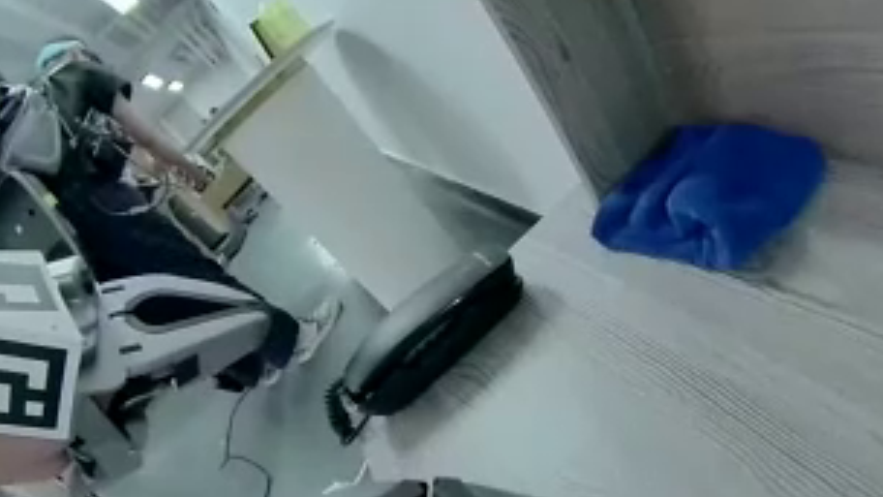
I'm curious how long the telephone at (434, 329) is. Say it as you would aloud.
nineteen centimetres
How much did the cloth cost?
Can't tell from the photo.
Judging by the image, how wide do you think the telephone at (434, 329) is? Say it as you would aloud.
seven centimetres
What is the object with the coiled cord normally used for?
It looks like a desk telephone, which is normally used for making and receiving calls.
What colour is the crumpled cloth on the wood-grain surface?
The crumpled cloth is blue.
